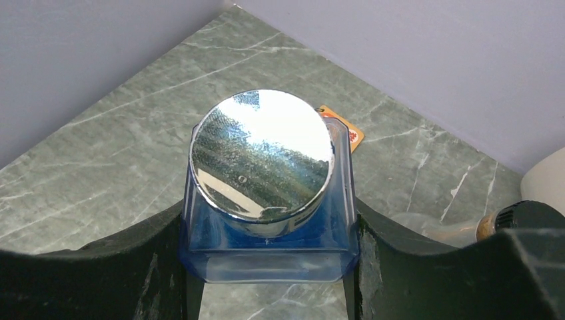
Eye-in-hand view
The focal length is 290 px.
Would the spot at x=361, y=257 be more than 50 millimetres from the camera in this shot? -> Yep
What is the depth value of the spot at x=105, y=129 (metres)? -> About 0.421 metres
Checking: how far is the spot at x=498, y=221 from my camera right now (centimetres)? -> About 13.1 centimetres
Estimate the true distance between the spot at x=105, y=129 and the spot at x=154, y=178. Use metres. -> About 0.115 metres
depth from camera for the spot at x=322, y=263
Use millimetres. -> About 97 millimetres
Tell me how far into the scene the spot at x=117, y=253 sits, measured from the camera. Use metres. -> About 0.068 metres
